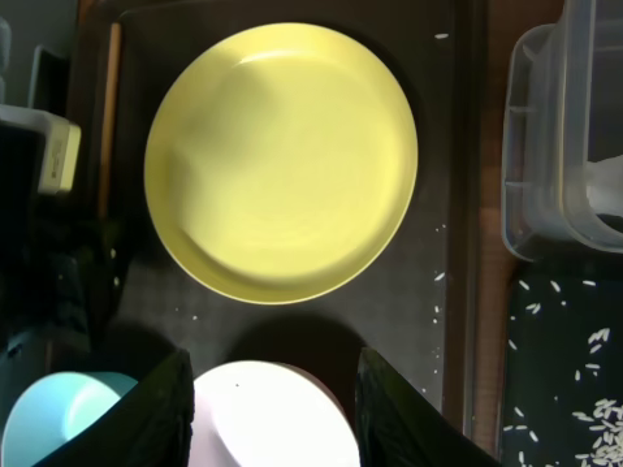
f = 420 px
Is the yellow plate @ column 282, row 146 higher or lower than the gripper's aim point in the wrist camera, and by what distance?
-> up 3 mm
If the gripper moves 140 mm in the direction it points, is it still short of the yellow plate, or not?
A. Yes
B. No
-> A.
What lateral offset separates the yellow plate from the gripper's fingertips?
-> right 8 mm
